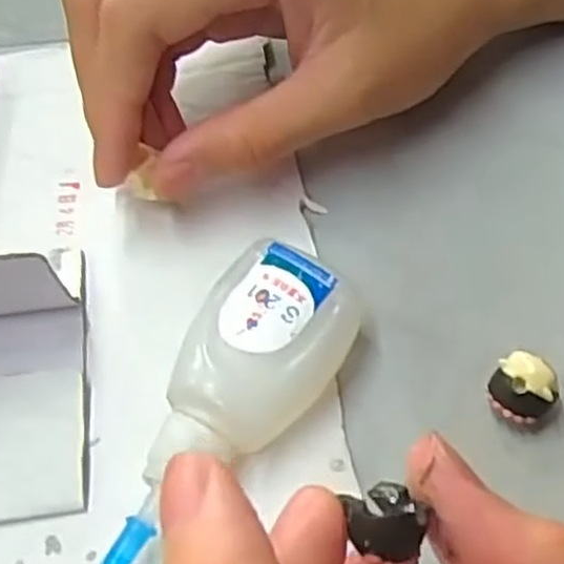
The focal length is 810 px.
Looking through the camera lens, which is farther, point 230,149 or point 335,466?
point 230,149

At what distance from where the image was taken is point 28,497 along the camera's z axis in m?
0.193

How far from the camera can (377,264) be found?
0.232 m

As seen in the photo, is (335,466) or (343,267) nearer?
(335,466)

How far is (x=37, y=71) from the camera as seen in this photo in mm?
279

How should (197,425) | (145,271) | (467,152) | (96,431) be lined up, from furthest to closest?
(467,152) > (145,271) > (96,431) > (197,425)

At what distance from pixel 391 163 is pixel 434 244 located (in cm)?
3.3

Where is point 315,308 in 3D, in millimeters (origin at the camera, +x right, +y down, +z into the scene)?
(8, 6, 199)

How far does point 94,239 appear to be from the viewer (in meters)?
0.240

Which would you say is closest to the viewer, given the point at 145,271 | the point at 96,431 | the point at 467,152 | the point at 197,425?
the point at 197,425

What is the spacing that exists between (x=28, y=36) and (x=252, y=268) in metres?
0.154

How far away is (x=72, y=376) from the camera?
20.9 centimetres

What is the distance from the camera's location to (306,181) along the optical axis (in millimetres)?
248

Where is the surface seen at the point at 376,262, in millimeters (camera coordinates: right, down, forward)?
(27, -6, 233)

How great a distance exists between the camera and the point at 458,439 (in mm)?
201

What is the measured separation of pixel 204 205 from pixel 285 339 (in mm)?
65

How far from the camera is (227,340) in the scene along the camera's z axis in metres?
0.192

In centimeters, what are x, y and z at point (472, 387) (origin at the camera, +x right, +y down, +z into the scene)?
(5.0, 2.8, 21.0)

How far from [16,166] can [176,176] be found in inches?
2.62

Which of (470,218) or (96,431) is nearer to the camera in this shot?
(96,431)

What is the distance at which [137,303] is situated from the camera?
22.7cm

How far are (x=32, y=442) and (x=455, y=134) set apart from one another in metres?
0.158

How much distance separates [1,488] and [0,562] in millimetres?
16
